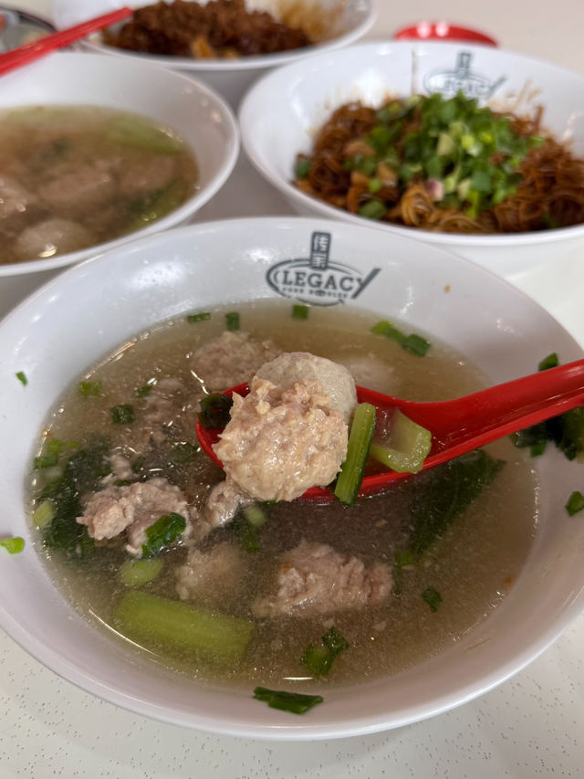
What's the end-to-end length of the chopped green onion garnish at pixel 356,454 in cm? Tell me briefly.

Roughly 3 cm at its longest.

